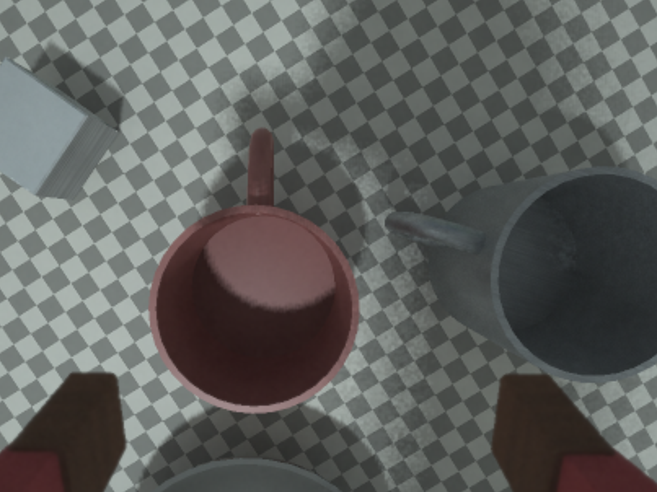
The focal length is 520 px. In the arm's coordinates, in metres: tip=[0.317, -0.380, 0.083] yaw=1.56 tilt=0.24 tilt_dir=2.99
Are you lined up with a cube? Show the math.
Cube: pixel (35, 132)
Where the gripper would land: (295, 297)
Error right in the picture ≈ -0.121 m
Error up in the picture ≈ 0.084 m
Picture right, in the arm's axes = (cos(yaw), sin(yaw)) = (cos(1.56), sin(1.56)) = (0.011, 1.000)
Picture up, in the arm's axes = (-sin(yaw), cos(yaw)) = (-1.000, 0.011)
Move = error right × picture right + error up × picture up = -0.121 × (0.011, 1.000) + 0.084 × (-1.000, 0.011) = (-0.085, -0.120) m
New position = tip + move = (0.317, -0.380) + (-0.085, -0.120) = (0.232, -0.500) m
Length of the move = √((-0.085)² + (-0.120)²) = 0.147 m
Lined up (within 0.02 m)? 0.147 ≥ 0.02, so no
